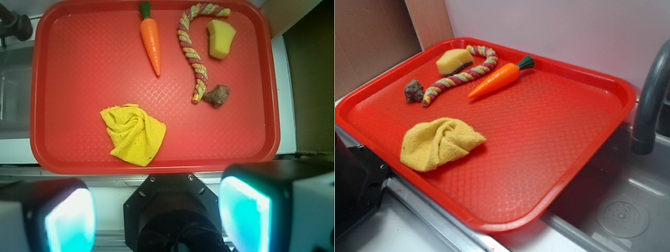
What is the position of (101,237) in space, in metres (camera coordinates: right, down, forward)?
(-0.096, 0.180, 0.275)

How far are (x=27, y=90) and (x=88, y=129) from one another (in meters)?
0.13

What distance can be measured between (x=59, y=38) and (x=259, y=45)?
35.7 cm

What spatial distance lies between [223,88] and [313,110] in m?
0.16

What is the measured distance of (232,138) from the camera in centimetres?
29.1

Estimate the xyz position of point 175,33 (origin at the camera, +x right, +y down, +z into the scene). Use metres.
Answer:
(0.028, -0.165, 0.296)

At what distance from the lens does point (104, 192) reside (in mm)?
280

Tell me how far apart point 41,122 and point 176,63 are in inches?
9.62

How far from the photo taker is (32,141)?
26.6 centimetres

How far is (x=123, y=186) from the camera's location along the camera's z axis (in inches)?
11.11

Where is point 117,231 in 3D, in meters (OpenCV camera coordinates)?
(-0.069, 0.170, 0.277)

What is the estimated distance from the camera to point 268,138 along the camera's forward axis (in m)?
0.29

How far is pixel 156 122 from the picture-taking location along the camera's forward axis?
0.889 ft

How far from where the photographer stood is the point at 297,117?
297 mm

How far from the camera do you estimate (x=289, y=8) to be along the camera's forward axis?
0.776 feet

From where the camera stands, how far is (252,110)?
0.29 m

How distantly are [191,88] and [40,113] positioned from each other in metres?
0.26

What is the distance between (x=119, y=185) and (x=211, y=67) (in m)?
0.25
